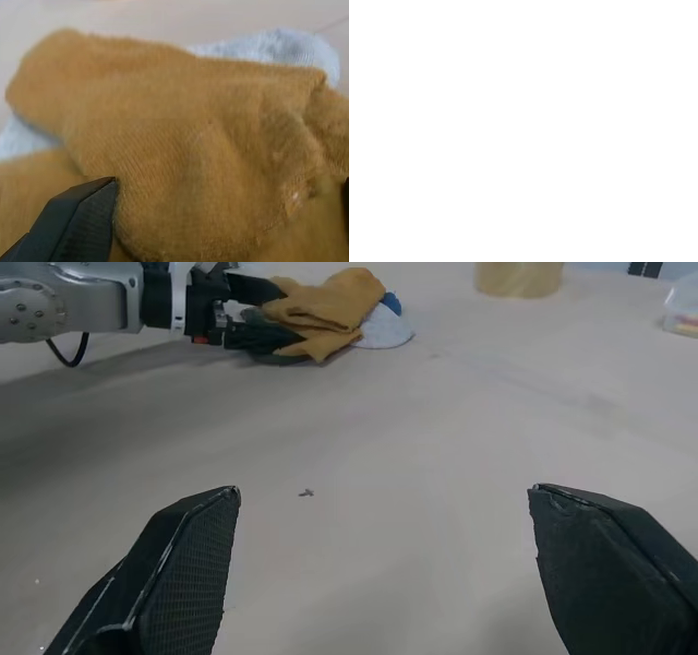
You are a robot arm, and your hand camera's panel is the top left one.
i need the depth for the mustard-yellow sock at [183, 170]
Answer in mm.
96 mm
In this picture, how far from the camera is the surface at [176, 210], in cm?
8.8 cm
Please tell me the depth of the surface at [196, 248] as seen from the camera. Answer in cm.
8.1 cm
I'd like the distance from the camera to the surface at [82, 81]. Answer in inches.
6.1 in
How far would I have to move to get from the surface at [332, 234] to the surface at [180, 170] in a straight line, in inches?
1.7 in
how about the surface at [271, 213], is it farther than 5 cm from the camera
Yep
